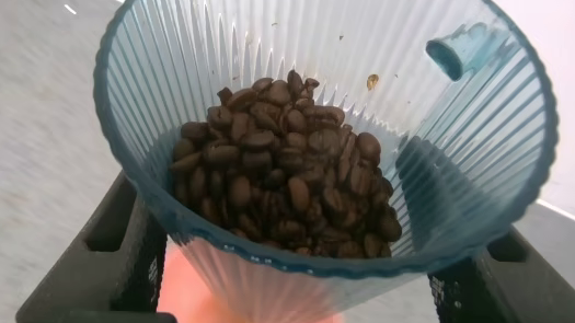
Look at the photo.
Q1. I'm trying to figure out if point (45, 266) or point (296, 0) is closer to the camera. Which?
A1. point (296, 0)

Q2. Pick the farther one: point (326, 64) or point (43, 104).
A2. point (43, 104)

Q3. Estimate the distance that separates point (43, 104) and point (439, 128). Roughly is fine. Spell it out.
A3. thirty-three centimetres

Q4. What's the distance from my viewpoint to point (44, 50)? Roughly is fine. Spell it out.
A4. thirty-two centimetres

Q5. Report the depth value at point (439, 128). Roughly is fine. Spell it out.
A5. twelve centimetres

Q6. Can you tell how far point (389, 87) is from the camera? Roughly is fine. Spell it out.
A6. thirteen centimetres

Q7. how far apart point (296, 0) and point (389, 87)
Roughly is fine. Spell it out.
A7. four centimetres

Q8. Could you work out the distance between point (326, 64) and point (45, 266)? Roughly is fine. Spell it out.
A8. twenty-six centimetres

